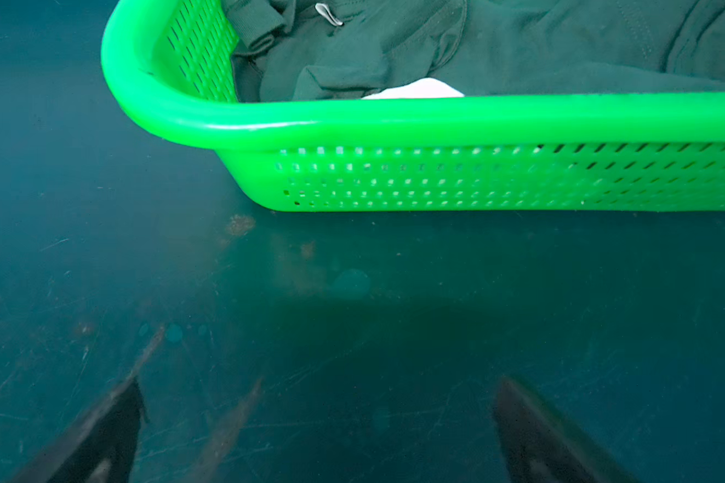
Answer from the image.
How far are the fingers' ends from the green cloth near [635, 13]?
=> Straight-line range from the fingertips to the green cloth near [635, 13]: 25.5 centimeters.
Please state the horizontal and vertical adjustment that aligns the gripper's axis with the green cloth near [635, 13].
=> To line the gripper up with the green cloth near [635, 13] in its own frame, it should move 18.2 centimeters to the right and 7.9 centimeters up.
